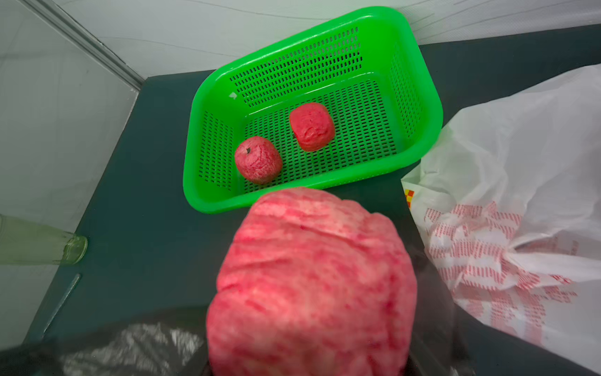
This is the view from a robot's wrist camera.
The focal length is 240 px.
Q: Compute the depth of the surface at (581, 0) in camera coordinates. Measure in m. Answer in JSON.
A: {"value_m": 0.347}
Q: Is the surface at (249, 308) farther from the camera than the surface at (142, 170)? Answer in JSON.
A: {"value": false}
Q: depth of the surface at (195, 197)
Measure in m. Answer in JSON.
A: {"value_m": 0.351}
Q: How far back from the lens is the surface at (413, 38) in m? Answer in JSON.
A: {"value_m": 0.332}
Q: distance camera the surface at (64, 46)
Measure in m. Answer in JSON.
A: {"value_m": 0.548}
Q: What's the depth to the surface at (210, 62) in m? Answer in JSON.
A: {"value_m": 0.592}
